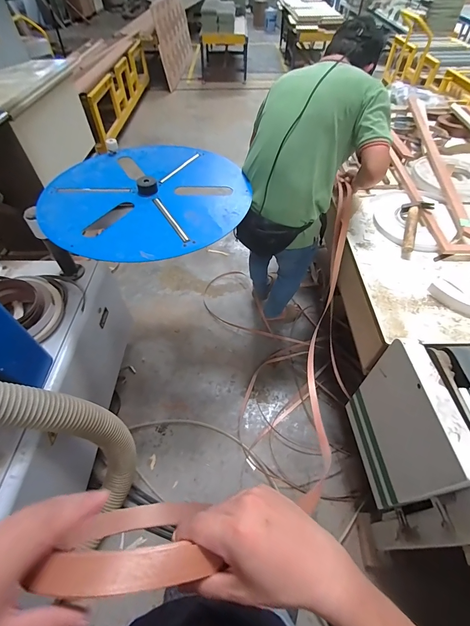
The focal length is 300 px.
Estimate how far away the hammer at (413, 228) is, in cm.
108.7
